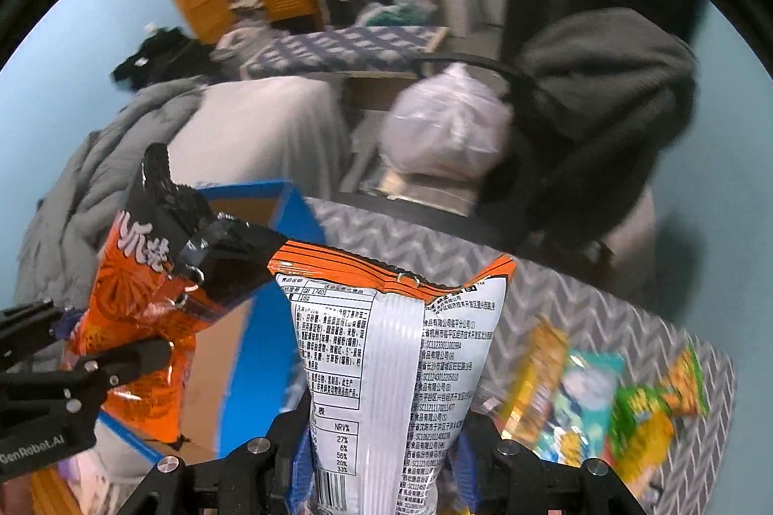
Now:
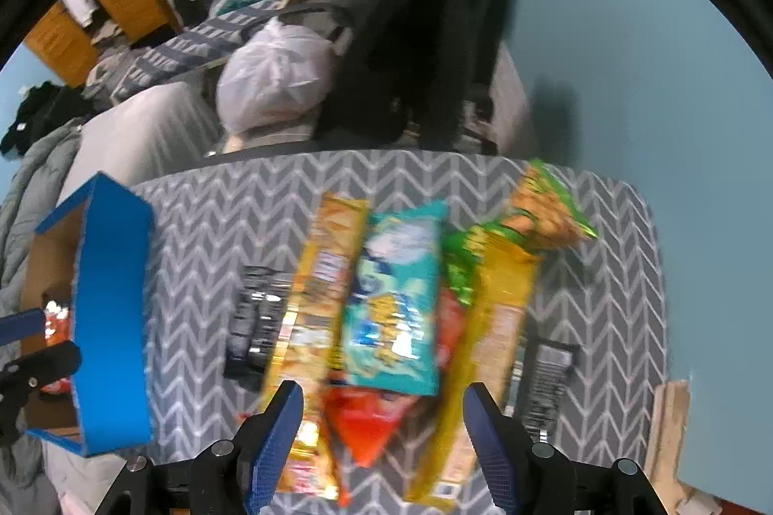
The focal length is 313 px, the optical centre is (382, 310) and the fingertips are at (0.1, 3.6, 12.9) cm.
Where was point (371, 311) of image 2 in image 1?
[560, 443]
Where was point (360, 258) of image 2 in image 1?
[557, 391]
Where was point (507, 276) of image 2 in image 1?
[658, 444]
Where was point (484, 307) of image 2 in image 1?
[640, 464]
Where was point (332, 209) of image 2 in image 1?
[550, 342]
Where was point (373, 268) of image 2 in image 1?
[567, 405]
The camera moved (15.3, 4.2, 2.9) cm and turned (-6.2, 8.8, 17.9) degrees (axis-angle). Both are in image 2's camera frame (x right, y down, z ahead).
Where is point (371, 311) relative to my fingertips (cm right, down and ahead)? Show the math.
In image 1: (560, 443)
Lens distortion: too large to triangulate
Depth by eye ≈ 22.9 cm
Right of the camera = (x - centre x) * depth / focal length = (371 - 382) * 22.9 / 313 = -0.8 cm
Down from the camera = (y - centre y) * depth / focal length = (311 - 310) * 22.9 / 313 = 0.1 cm
From the fingertips = (right, down, depth) - fingertips = (-0.8, 0.1, 22.9) - (0.1, 3.6, 12.9) = (-0.9, -3.5, 10.0) cm
Would closing now pinch that exact spot? no
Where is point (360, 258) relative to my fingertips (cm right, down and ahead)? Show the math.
In image 1: (557, 391)
Lens distortion: too large to triangulate
Depth by eye ≈ 25.2 cm
Right of the camera = (x - centre x) * depth / focal length = (360 - 382) * 25.2 / 313 = -1.8 cm
Down from the camera = (y - centre y) * depth / focal length = (258 - 310) * 25.2 / 313 = -4.2 cm
From the fingertips = (right, down, depth) - fingertips = (-1.8, -4.2, 25.2) - (0.1, 3.6, 12.9) = (-1.9, -7.8, 12.3) cm
Would closing now pinch that exact spot? no
